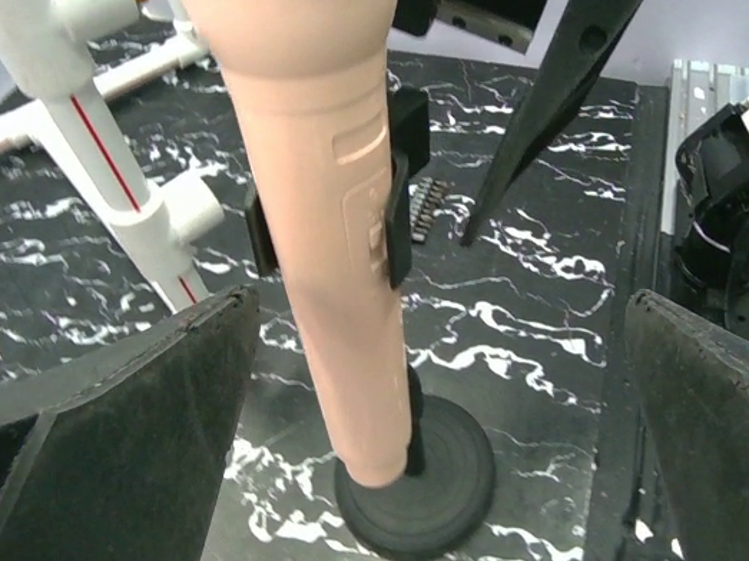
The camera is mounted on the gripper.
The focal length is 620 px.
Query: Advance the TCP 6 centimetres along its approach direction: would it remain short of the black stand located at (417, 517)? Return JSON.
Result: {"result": false}
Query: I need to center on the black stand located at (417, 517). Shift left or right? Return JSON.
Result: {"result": "left"}
